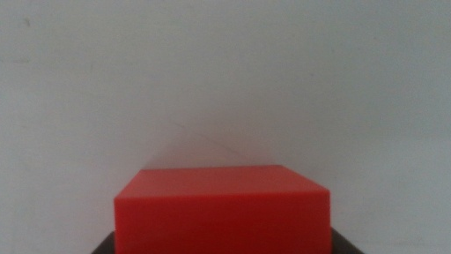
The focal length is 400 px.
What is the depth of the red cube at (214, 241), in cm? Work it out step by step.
Physical size: about 5.4 cm
Edge pixels: (116, 241), (330, 241)
Size in pixels = 330 - 116 = 214 px
Distance from the camera = focal length * physical size / size in pixels = 400 * 5.4 / 214 = 10.1 cm
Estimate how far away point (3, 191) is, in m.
0.140
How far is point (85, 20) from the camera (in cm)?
13.9
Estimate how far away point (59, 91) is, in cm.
14.0
